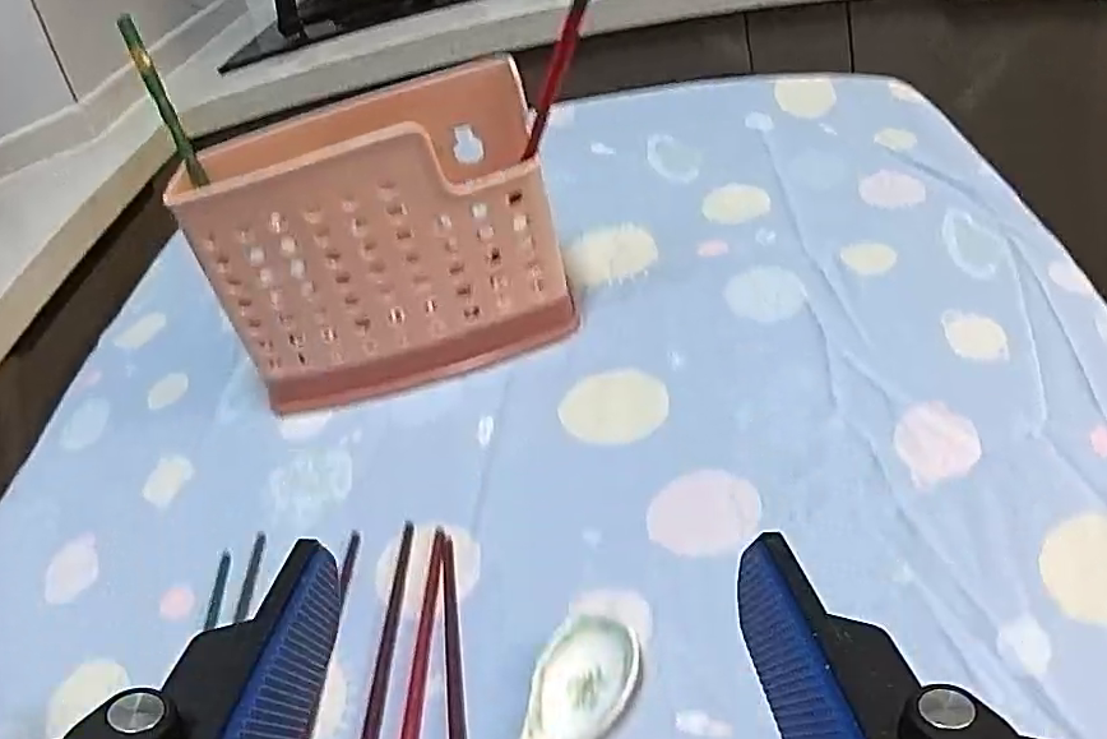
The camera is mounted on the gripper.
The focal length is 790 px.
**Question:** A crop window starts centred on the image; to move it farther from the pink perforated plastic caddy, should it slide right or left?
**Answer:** Right

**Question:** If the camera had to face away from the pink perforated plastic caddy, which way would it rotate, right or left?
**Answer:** Right

